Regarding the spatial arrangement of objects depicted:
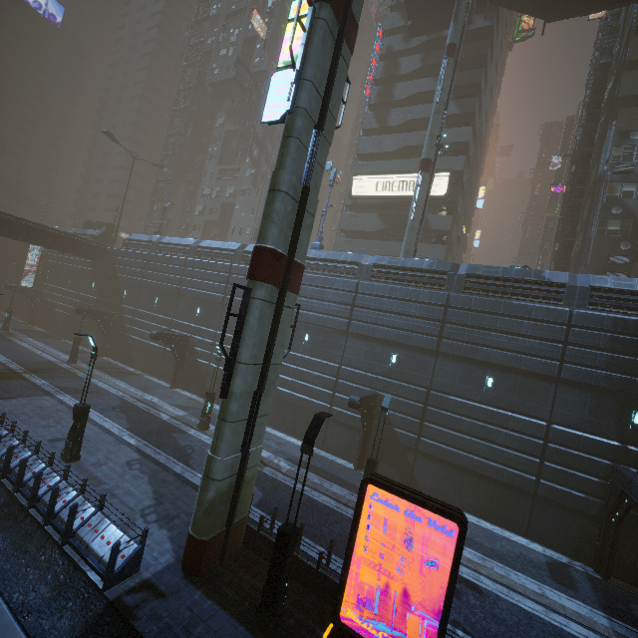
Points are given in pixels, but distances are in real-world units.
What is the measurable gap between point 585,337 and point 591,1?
2905 cm

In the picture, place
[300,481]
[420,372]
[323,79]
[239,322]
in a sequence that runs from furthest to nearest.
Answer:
[420,372] → [300,481] → [323,79] → [239,322]

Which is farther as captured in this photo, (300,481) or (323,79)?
(300,481)

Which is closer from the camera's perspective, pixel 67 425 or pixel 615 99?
pixel 67 425

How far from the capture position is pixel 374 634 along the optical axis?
7.54 metres

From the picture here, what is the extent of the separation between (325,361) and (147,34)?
84.6 metres

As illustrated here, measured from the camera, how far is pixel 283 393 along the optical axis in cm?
2372

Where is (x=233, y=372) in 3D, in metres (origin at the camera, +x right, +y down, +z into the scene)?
(-2.60, 1.62, 9.72)

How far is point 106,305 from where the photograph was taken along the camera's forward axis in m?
35.8

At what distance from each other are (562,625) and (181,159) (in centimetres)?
6483

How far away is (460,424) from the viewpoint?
712 inches

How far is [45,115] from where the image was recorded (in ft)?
250

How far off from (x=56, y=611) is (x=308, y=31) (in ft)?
59.0

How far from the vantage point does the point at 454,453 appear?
18.0 metres

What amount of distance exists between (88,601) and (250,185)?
47863mm

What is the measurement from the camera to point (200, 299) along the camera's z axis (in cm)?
2908

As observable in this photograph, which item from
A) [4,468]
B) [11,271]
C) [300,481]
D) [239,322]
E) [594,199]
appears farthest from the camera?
[11,271]

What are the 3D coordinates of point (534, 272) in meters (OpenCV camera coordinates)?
(12.26, -2.63, 18.12)

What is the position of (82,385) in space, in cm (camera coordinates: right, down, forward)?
(-1792, 502, 2414)

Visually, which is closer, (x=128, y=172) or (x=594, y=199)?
(x=594, y=199)

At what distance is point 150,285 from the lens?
32688mm

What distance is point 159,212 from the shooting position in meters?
57.2

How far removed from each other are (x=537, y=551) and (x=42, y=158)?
111 meters
